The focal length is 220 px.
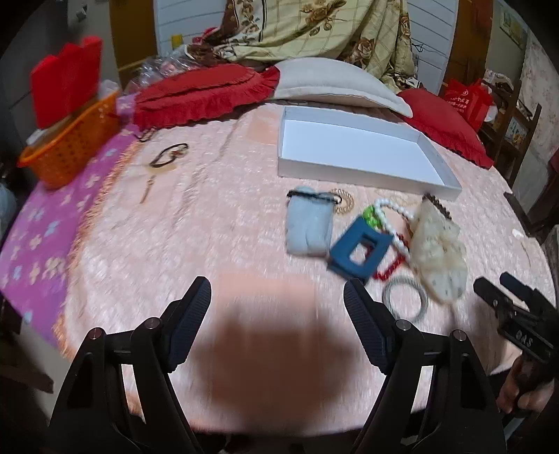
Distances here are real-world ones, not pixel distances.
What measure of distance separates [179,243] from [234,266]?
0.072 m

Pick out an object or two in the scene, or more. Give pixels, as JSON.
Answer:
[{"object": "silver bangle", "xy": [405, 300]}, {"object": "pearl strand", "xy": [390, 223]}]

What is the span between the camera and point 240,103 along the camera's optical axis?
1.269 ft

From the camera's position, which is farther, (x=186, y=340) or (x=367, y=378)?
(x=367, y=378)

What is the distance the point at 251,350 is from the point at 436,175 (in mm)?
445

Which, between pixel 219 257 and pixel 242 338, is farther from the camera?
pixel 219 257

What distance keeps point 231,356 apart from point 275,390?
48mm

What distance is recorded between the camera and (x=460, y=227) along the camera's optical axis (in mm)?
260

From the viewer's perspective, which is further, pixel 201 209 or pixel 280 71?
pixel 280 71

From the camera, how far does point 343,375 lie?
0.150 m

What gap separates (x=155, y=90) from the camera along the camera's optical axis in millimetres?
383

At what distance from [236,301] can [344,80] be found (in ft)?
1.783

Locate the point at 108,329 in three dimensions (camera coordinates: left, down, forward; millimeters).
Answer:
(178, 106, 156)

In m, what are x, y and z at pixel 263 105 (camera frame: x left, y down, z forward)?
(0.030, -0.280, 0.433)

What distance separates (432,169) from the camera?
350mm

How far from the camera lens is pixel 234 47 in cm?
68.0

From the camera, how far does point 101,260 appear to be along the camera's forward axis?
204 mm

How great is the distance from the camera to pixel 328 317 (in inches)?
7.28
